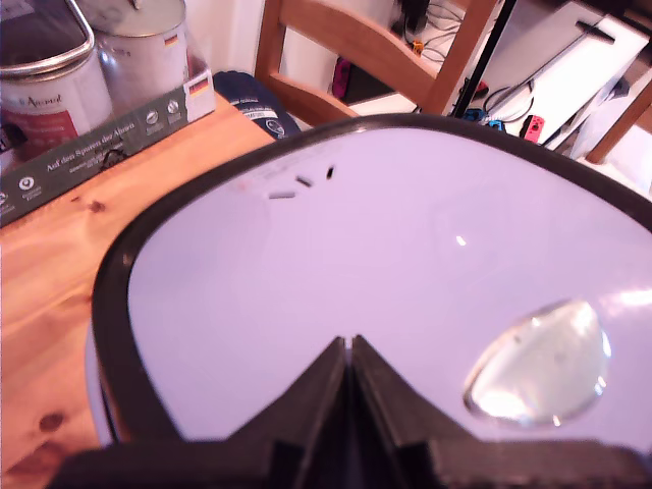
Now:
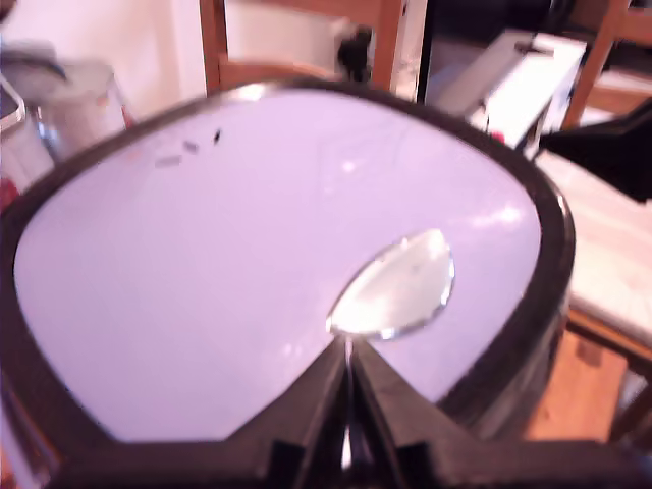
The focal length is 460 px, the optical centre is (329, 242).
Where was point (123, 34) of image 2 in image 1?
out of view
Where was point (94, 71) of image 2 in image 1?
[167, 11]
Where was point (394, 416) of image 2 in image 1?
on the gripper
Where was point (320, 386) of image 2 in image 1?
on the gripper
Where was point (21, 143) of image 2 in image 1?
[84, 74]
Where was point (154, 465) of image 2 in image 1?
on the gripper
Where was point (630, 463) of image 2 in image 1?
on the gripper
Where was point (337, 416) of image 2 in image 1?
on the gripper
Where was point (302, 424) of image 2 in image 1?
on the gripper
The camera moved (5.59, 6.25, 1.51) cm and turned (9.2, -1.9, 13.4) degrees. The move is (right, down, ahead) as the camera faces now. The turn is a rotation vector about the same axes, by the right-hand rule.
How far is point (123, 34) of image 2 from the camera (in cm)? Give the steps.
In image 1: out of view, so can't triangulate
Depth by eye ≈ 71.7 cm
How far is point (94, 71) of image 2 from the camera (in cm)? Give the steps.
In image 1: (167, 11)
Lens distortion: small
Without the rotation = (167, 11) rotated by (-9.2, 1.9, -13.4) degrees = (155, 137)
Disparity in y = 137 - 71 = 66 px
Pixels from centre = 137 - 242 = -105 px
Depth = (focal length * move down - pixels from centre * move ahead) / disparity = (460 * 6.25 - (-105) * 1.51) / 66 = (2875 - (-158.55)) / 66 = 3033.55 / 66 = 46.0 cm
